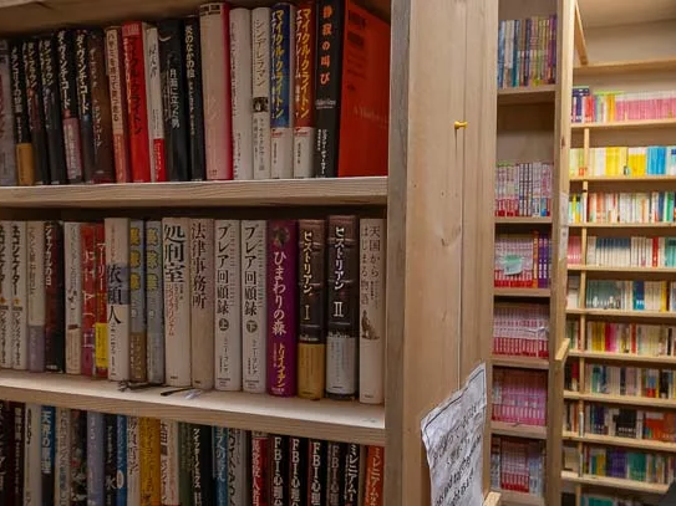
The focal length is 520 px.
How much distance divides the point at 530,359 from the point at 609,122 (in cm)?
184

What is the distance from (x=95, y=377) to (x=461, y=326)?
2.21 feet

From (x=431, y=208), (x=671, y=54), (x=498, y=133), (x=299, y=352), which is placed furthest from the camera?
(x=671, y=54)

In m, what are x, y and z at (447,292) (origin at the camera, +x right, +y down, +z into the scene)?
(0.18, 0.06, 0.80)

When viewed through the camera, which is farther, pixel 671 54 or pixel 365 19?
pixel 671 54

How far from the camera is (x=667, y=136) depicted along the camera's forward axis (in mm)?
2797

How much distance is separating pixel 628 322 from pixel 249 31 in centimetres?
286

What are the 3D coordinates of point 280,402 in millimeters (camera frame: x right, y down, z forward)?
(-80, 230, 833)

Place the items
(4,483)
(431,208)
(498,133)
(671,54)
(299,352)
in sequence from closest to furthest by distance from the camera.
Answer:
(431,208)
(299,352)
(4,483)
(498,133)
(671,54)

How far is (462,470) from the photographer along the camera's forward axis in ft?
2.80

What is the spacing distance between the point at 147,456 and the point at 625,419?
2.82 m

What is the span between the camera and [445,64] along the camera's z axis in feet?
2.48

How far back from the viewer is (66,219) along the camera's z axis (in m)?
1.31

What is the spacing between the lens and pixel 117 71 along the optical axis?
3.26 feet

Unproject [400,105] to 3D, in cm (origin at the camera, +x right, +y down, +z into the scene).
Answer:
(8, -18, 64)

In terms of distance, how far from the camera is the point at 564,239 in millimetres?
1763

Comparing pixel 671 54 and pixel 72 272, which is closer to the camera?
pixel 72 272

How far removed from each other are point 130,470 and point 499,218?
4.28 feet

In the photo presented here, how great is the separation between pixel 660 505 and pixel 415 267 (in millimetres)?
2349

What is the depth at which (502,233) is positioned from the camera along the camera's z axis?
1.93 m

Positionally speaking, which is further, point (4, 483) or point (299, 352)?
point (4, 483)

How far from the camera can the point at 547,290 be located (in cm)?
168

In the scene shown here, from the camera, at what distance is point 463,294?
0.88 meters
